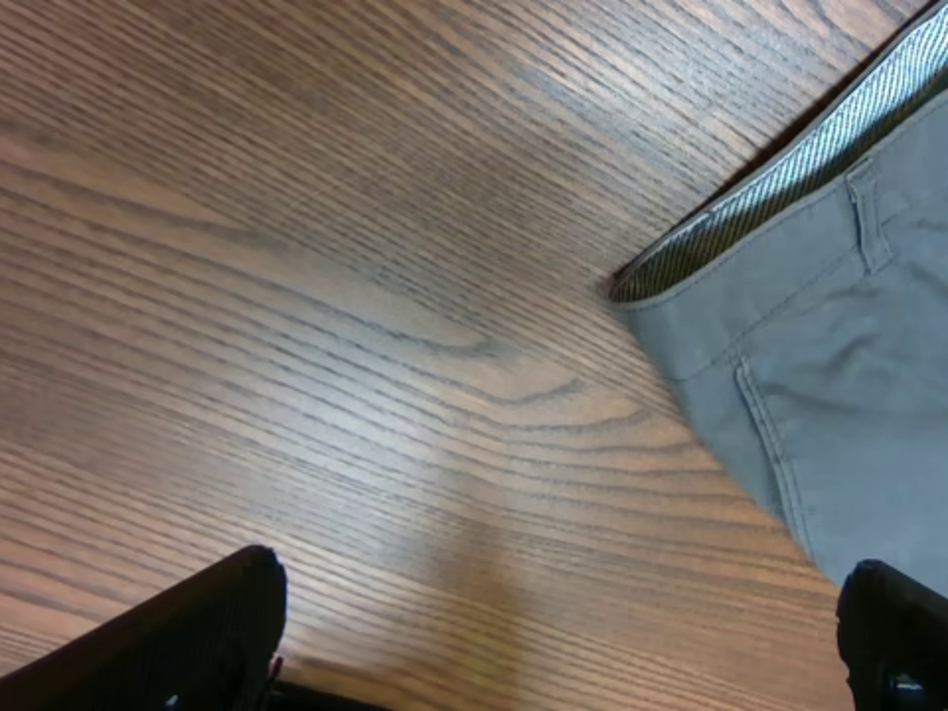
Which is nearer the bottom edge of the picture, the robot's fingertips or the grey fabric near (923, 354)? the robot's fingertips
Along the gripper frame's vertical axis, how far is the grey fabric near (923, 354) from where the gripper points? 4.2 cm down
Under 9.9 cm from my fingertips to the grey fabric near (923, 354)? no
